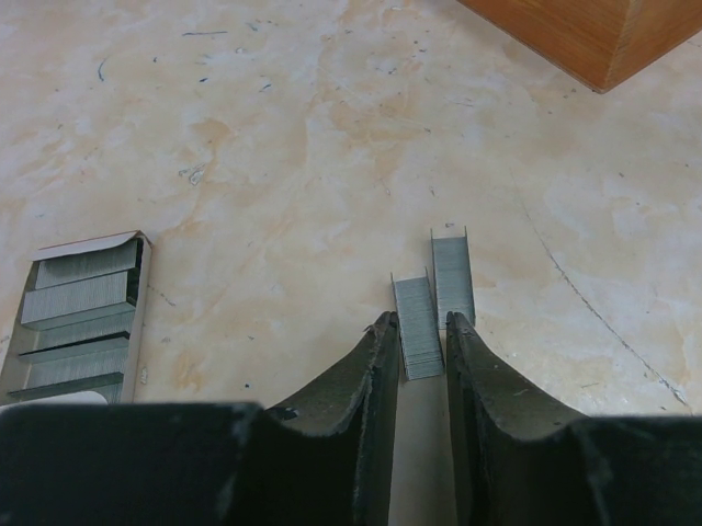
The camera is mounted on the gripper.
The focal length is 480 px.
1. Align with the small cardboard box at (x=72, y=353): left or right?
Left
